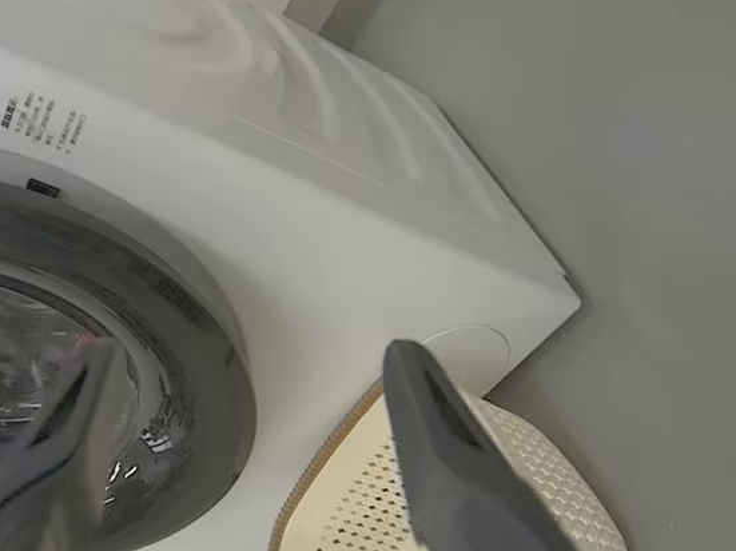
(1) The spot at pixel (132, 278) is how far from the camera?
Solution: 41.1 centimeters
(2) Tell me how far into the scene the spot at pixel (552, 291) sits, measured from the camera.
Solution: 58.3 centimeters
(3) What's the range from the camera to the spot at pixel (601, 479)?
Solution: 56.1 centimeters
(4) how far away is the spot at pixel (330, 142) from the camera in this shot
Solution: 53.7 centimeters
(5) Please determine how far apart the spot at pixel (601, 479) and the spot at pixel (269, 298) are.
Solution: 30.3 centimeters
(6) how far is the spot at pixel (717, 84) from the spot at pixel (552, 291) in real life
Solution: 21.7 centimeters
